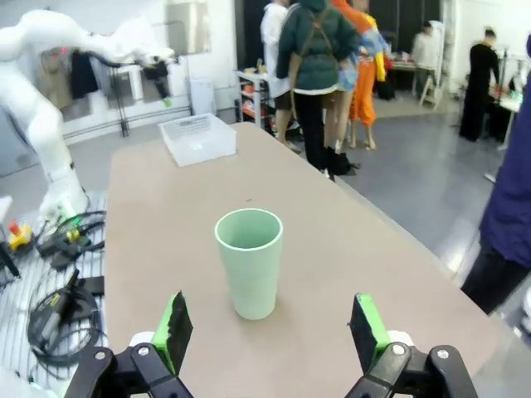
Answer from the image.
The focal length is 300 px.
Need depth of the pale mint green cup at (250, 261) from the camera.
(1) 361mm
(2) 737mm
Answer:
1
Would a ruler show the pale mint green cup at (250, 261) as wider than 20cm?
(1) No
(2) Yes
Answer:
1
